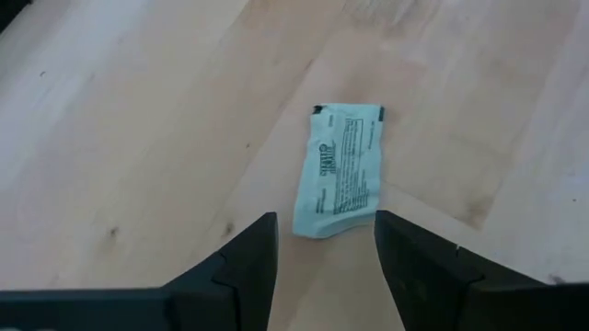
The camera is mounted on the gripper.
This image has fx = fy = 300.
> Quick check: width of the eighth packet? Roughly is fine. Say it as you would aloud.
Thirty millimetres
> What would a ruler say the eighth packet is, lengthwise? Roughly is fine. Say it as you would aloud.
Fifty-four millimetres
> Depth estimate for the eighth packet, please. Roughly is fine. Say it as you would aloud.
One hundred sixteen millimetres
